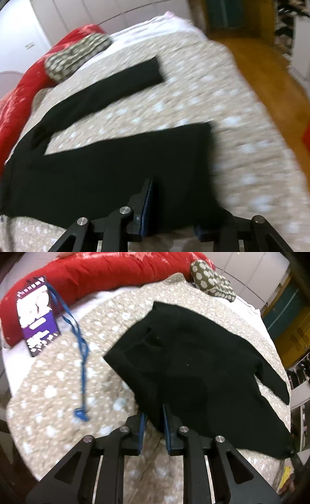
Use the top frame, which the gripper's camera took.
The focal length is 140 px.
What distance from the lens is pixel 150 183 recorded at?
0.345ft

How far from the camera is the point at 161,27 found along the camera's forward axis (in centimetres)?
67.9

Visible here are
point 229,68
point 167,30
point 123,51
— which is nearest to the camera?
point 229,68

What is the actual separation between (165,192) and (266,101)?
3.811 feet

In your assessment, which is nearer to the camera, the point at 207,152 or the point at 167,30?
the point at 207,152

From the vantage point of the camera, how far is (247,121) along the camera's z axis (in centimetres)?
14.6

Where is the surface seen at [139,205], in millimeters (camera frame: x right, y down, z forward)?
(-10, 49, 79)

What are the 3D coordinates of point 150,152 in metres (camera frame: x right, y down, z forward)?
(-0.004, 0.028, 0.150)

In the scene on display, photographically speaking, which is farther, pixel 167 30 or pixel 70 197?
pixel 167 30

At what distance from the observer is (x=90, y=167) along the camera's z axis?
0.544ft

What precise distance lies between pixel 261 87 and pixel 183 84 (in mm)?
1189

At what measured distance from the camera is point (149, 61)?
0.286 metres

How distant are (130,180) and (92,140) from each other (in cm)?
10.5

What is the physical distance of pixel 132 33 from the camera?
80.5 centimetres

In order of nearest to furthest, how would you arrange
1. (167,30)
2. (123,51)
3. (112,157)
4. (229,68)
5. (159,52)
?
(112,157), (229,68), (159,52), (123,51), (167,30)

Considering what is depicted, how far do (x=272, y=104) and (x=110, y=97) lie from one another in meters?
1.134

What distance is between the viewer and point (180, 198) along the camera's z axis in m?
0.110

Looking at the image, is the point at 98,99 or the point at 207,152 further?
the point at 98,99

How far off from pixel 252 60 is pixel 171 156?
1.786m

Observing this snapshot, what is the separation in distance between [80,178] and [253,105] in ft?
0.846

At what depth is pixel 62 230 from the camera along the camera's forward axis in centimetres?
12.3

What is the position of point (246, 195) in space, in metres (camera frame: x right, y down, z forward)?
(0.080, 0.059, 0.097)

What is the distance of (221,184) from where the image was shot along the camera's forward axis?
111 mm
